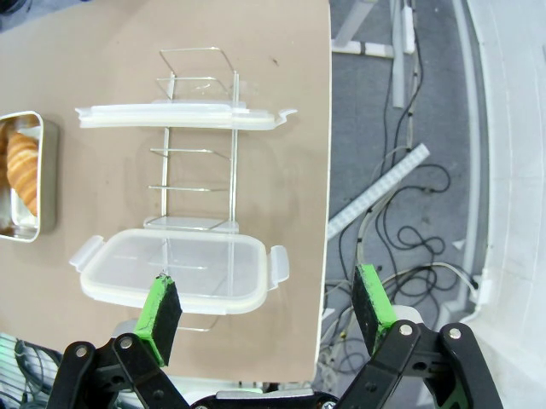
range to the spot at pixel <183, 151> ... 0.385 m
sensor-to-spot at pixel <341, 65> distance ... 1.236 m
more distant: the spot at pixel <233, 115> or the spot at pixel <258, 354> ... the spot at pixel <258, 354>
lens-to-spot at pixel <69, 272> distance ... 0.400 m
camera depth of the spot at pixel <490, 206> ... 1.211 m
